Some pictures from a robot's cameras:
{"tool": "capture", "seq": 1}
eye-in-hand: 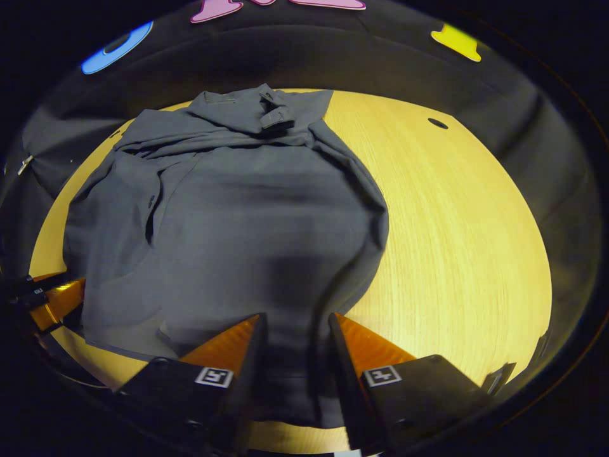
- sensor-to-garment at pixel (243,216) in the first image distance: 0.18 m
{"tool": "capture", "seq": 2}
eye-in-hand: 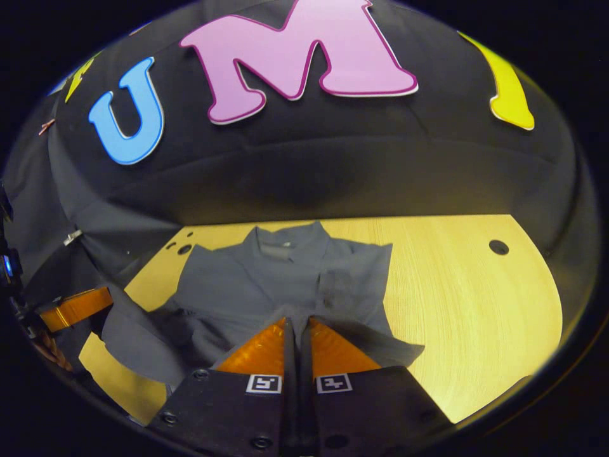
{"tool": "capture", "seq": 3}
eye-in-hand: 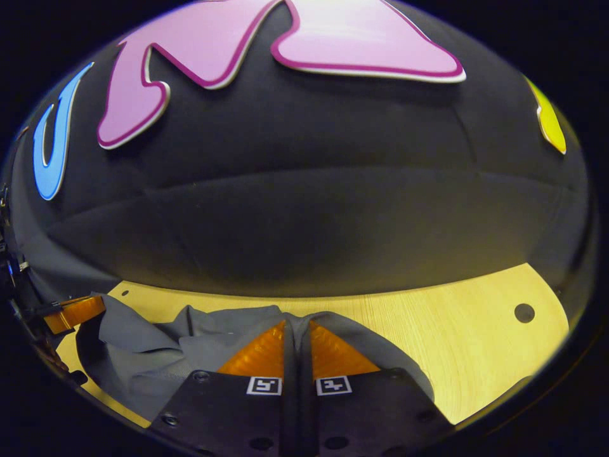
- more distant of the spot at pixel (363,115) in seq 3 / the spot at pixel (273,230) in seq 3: the spot at pixel (273,230) in seq 3
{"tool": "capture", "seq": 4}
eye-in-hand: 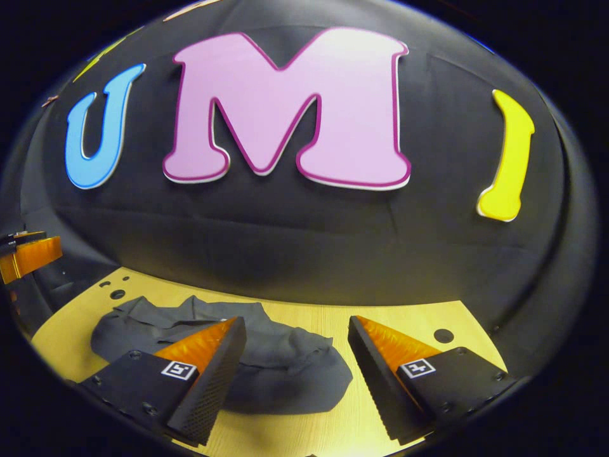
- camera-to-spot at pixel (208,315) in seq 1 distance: 0.13 m
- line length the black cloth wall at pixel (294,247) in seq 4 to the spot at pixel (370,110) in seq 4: 0.26 m
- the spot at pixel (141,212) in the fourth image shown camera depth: 0.31 m
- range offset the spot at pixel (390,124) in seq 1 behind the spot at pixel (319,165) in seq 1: 0.09 m
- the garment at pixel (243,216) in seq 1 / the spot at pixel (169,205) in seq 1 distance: 0.08 m
